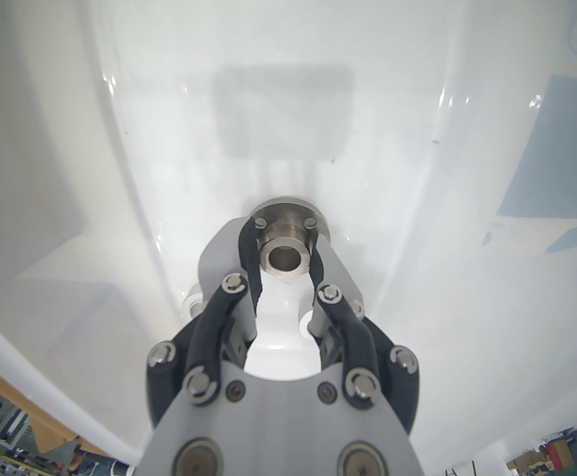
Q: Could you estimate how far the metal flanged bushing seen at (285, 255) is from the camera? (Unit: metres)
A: 0.131
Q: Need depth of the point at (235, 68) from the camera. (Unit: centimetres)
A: 9.9
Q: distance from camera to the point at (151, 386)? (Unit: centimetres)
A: 6.4
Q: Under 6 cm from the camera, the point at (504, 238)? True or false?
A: false
